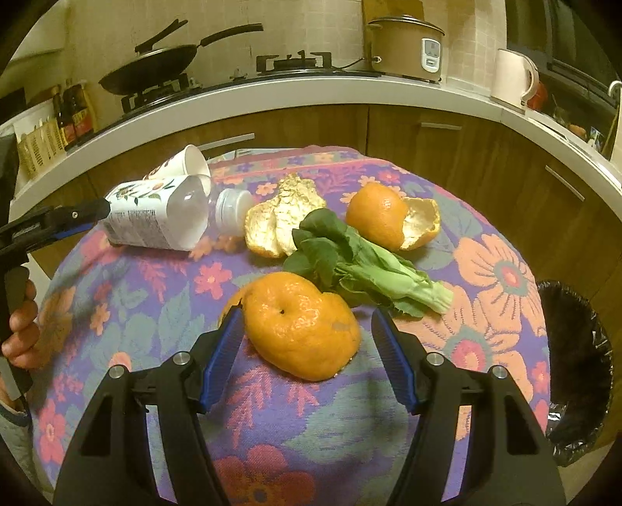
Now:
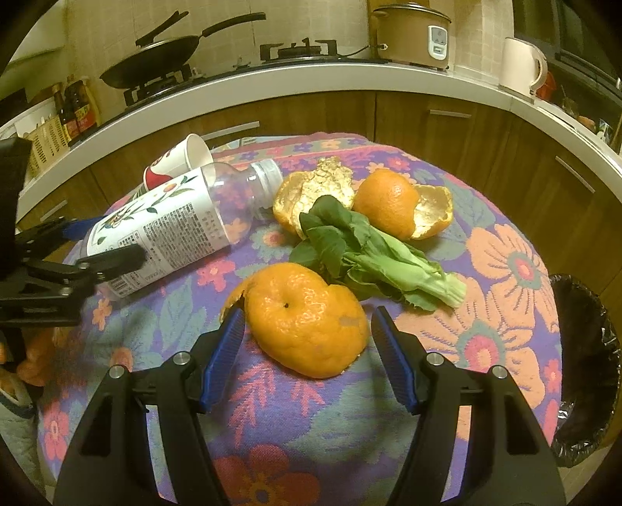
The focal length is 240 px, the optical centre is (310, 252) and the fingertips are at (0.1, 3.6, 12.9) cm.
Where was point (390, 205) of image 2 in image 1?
[380, 218]
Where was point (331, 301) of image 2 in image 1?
[324, 308]
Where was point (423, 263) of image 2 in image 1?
[411, 272]
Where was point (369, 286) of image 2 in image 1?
[360, 294]
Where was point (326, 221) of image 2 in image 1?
[320, 232]
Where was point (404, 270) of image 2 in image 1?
[393, 279]
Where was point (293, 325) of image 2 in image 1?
[290, 330]
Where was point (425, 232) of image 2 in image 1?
[414, 243]
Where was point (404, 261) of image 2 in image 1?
[393, 271]
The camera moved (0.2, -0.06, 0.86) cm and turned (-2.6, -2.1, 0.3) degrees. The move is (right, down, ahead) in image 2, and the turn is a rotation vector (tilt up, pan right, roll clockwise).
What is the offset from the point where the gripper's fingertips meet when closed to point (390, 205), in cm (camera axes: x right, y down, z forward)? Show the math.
In image 1: (380, 218)
Lens distortion: small
Without the rotation = (380, 218) rotated by (2.6, 2.1, -0.3) degrees = (390, 206)
Shift in y = 206 − 205 = 1 px, too small to triangulate
Depth by eye ≈ 16.5 cm
Right of the camera ≈ 5.8 cm
Down from the camera ≈ -3.4 cm
Offset = (right, down, depth) − fingertips = (5.8, -3.4, 16.5) − (0.1, 3.6, 12.9) = (5.7, -7.0, 3.6) cm
Between the fingers? no
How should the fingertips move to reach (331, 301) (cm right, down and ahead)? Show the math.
In image 1: (324, 308)
Lens distortion: small
Without the rotation = (324, 308) rotated by (2.6, 2.1, -0.3) degrees = (333, 297)
Shift in y = 297 − 301 = -4 px, too small to triangulate
Depth by eye ≈ 11.6 cm
Right of the camera = (x − centre x) × depth ÷ focal length = (331 − 310) × 11.6 ÷ 240 = 1.0 cm
Down from the camera = (y − centre y) × depth ÷ focal length = (301 − 252) × 11.6 ÷ 240 = 2.4 cm
Offset = (right, down, depth) − fingertips = (1.0, 2.4, 11.6) − (0.1, 3.6, 12.9) = (0.9, -1.2, -1.3) cm
Between the fingers? maybe
